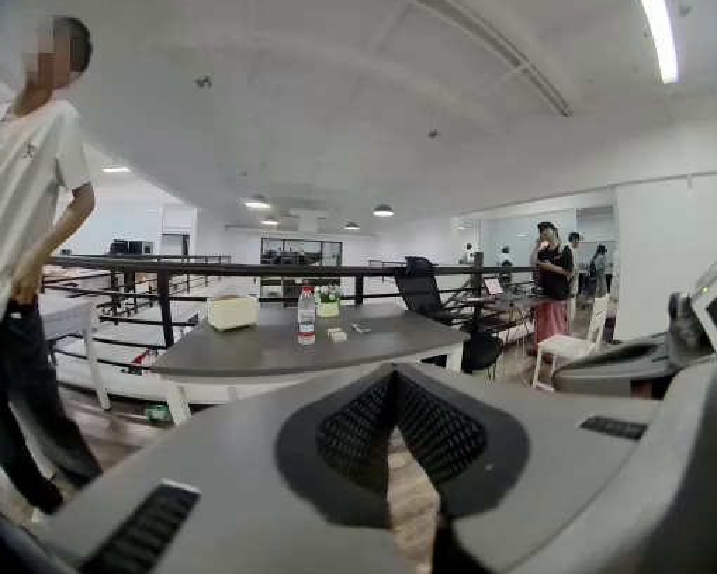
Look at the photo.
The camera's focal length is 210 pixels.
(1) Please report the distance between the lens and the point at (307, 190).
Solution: 5.144 meters
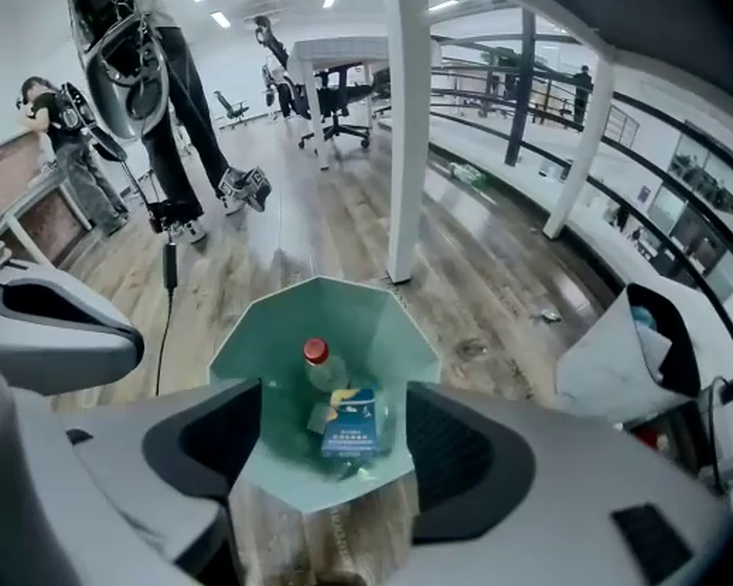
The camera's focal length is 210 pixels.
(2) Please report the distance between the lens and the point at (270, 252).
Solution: 0.709 meters
